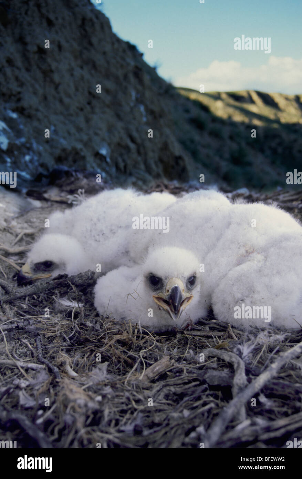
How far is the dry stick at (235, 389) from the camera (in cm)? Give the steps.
Edge pixels: (206, 348), (244, 419)
True size ≈ 7.0 cm
Apparent size = √((244 − 206)² + (419 − 348)²) = 81 px
Focal length ≈ 580 px
Depth = focal length × true size ÷ apparent size = 580 × 7.0 ÷ 81 = 50.1 cm
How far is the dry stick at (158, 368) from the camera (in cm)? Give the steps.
Edge pixels: (140, 380), (170, 359)
True size ≈ 3.3 cm
Apparent size = √((170 − 140)² + (380 − 359)²) = 37 px
Depth = focal length × true size ÷ apparent size = 580 × 3.3 ÷ 37 = 51.7 cm
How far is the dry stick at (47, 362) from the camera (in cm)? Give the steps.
Edge pixels: (36, 336), (59, 379)
True size ≈ 4.5 cm
Apparent size = √((59 − 36)² + (379 − 336)²) = 49 px
Depth = focal length × true size ÷ apparent size = 580 × 4.5 ÷ 49 = 53.3 cm
